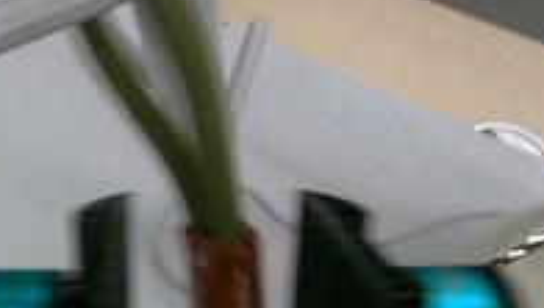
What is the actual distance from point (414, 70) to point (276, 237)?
0.422 ft

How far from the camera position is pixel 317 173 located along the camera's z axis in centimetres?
31.0

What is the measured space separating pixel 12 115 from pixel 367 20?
0.21 meters

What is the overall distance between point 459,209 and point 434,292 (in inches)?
8.82

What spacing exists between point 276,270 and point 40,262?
11.7 centimetres

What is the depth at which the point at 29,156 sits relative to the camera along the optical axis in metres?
0.31

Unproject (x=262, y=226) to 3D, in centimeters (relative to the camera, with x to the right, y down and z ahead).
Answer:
(-0.5, 3.4, 28.5)

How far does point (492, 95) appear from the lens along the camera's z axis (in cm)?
34.3

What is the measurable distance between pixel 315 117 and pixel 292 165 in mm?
30

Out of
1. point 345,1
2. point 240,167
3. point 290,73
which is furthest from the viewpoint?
point 345,1

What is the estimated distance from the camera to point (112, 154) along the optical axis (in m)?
0.31

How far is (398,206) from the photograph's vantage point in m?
0.30

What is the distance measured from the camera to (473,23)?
1.217 ft

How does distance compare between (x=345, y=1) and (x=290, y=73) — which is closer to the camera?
(x=290, y=73)

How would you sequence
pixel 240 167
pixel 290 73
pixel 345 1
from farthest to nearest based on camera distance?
pixel 345 1 > pixel 290 73 > pixel 240 167

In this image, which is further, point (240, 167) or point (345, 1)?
point (345, 1)

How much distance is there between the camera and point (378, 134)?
32.0cm

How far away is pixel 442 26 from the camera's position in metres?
0.37

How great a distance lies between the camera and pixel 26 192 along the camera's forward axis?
0.30 metres

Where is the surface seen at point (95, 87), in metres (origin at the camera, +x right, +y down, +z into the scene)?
(-0.099, -0.038, 0.333)

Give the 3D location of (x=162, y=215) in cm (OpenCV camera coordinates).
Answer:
(-5.5, 3.0, 29.7)
